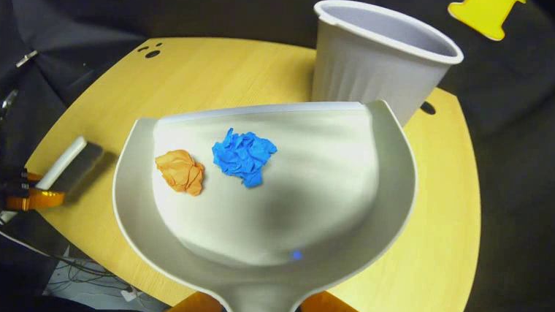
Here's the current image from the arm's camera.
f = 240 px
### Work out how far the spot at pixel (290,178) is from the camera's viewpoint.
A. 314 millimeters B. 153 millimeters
B

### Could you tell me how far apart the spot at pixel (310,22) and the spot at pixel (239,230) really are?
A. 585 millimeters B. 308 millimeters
A

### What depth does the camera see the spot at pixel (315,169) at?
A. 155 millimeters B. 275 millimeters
A

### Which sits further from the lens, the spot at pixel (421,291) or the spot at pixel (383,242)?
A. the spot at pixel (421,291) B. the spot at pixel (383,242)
A

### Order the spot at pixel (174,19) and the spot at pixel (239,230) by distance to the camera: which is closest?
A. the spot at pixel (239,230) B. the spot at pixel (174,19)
A

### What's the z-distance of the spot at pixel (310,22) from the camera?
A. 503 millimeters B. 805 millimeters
A

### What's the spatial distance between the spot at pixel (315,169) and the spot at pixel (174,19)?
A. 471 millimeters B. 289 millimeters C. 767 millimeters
C

